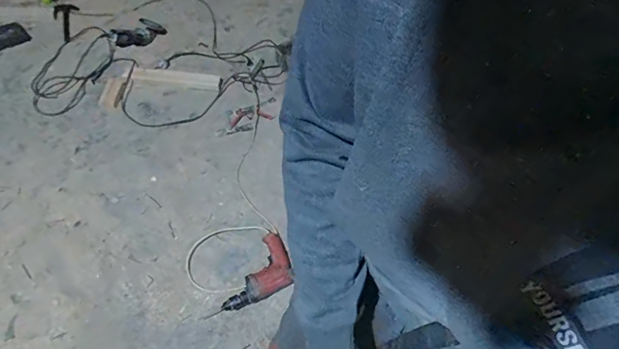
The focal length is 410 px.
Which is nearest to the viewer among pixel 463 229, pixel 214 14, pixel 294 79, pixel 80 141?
pixel 463 229

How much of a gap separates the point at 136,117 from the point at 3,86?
821 mm

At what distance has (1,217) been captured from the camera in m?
1.553

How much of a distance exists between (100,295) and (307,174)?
127.2cm

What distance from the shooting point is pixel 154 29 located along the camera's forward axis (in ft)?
6.978

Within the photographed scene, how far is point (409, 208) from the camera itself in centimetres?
30.5

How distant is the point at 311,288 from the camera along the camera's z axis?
43.7cm

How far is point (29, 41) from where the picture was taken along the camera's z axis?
2249mm

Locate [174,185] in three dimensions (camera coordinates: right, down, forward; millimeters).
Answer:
(-532, 43, 1626)

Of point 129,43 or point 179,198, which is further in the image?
point 129,43

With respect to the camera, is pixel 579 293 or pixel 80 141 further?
pixel 80 141

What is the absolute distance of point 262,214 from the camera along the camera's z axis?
157.9cm

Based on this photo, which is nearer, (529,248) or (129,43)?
(529,248)

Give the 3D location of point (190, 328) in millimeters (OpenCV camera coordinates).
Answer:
(-386, 500, 1341)

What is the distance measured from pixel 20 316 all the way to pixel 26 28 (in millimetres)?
1680

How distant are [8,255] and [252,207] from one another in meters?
0.877

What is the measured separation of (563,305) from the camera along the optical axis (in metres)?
0.247

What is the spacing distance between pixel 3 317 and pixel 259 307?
830 millimetres

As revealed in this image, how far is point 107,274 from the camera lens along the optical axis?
1.432 meters

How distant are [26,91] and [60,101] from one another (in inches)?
13.32

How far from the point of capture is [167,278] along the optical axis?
4.730 feet

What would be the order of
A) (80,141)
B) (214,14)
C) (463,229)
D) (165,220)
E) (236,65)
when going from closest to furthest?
(463,229)
(165,220)
(80,141)
(236,65)
(214,14)

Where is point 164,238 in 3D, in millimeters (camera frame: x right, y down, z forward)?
(-537, 235, 1522)
